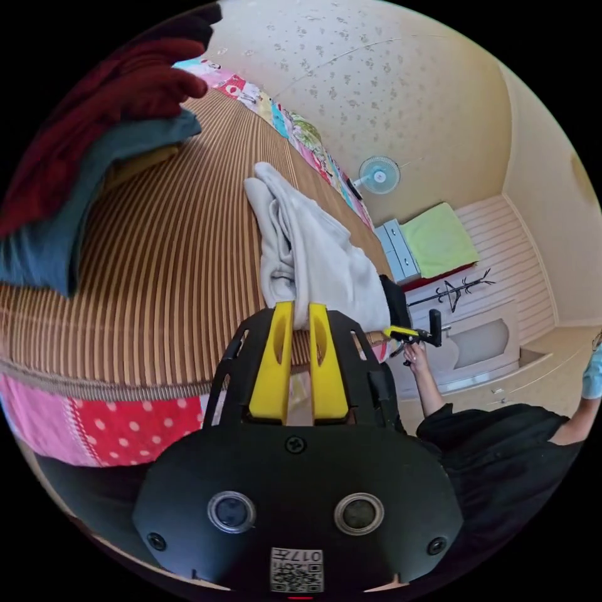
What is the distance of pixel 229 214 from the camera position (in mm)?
209

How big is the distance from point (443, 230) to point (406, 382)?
2.190 m

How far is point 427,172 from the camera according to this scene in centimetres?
136.3

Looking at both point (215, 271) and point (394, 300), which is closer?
point (215, 271)

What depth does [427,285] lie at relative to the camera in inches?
83.81

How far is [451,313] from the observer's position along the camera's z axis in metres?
1.884

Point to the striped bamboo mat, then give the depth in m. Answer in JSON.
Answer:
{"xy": [163, 251], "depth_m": 0.129}

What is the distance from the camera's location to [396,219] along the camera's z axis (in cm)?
212.6

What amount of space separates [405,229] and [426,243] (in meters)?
0.370

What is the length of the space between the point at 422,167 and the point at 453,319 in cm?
192.6

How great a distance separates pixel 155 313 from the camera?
0.113 meters

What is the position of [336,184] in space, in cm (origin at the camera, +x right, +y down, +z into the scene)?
(21.1, -76.0, 93.7)

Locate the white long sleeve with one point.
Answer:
[307,251]

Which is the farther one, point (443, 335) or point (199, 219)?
point (443, 335)

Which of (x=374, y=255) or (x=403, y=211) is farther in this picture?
(x=403, y=211)

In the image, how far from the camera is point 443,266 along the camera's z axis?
72.03 inches

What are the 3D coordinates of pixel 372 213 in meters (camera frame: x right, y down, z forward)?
(0.931, -1.240, 2.072)

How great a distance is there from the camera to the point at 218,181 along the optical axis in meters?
0.204
